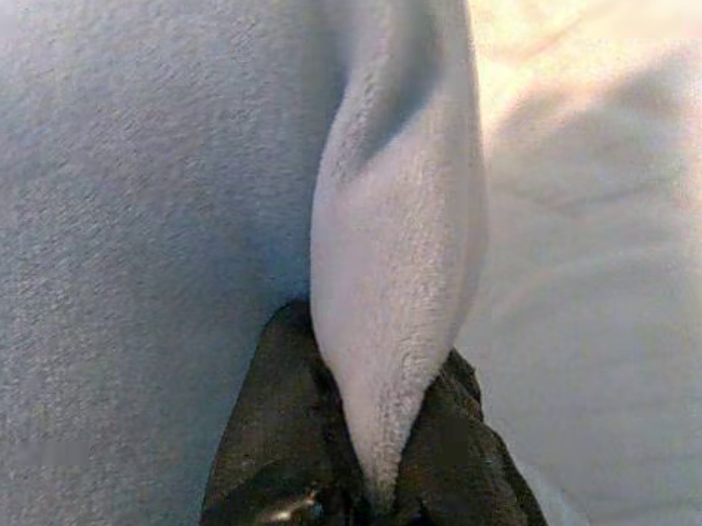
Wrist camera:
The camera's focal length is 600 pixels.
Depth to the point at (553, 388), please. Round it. approximately 9 inches
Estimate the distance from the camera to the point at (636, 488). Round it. approximately 7 inches
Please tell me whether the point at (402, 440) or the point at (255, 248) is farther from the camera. the point at (255, 248)
